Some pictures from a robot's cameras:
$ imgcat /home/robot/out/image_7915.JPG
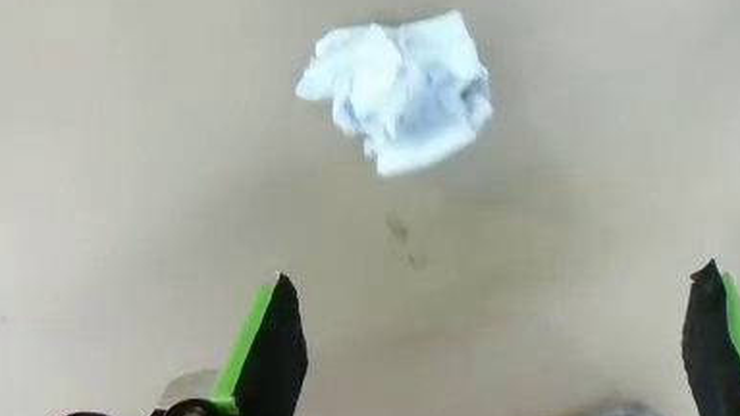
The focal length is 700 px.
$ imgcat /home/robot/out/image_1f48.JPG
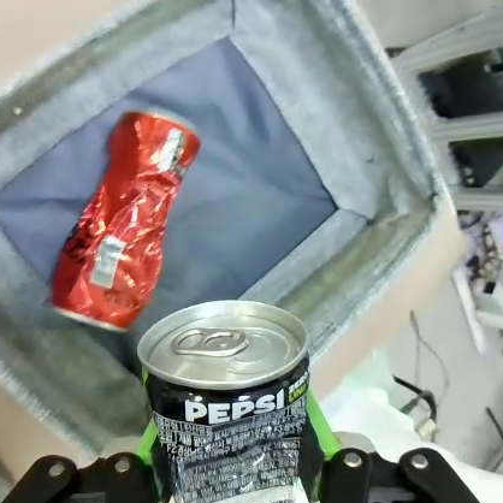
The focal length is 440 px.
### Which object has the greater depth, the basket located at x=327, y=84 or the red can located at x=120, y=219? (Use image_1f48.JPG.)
the basket

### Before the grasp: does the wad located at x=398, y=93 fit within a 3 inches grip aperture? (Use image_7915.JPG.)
yes

